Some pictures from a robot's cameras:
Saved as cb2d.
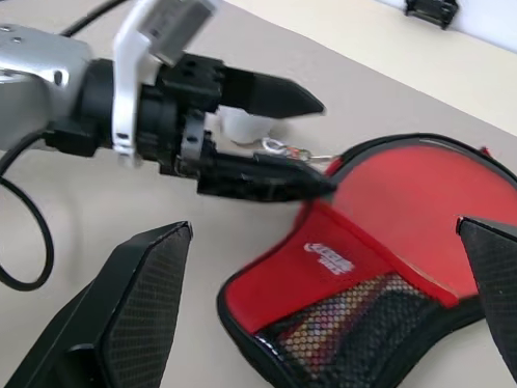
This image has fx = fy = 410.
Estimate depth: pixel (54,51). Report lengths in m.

0.230

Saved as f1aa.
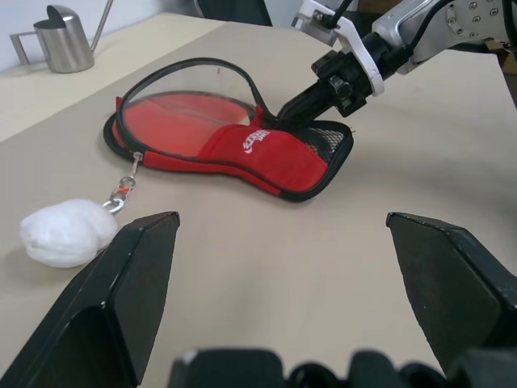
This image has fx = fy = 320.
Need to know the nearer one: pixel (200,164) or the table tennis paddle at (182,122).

pixel (200,164)

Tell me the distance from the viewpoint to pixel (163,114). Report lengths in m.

0.388

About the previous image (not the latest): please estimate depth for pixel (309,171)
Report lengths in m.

0.250

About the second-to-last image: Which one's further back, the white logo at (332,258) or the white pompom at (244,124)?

white pompom

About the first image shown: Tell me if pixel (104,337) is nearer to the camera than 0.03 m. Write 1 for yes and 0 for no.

0

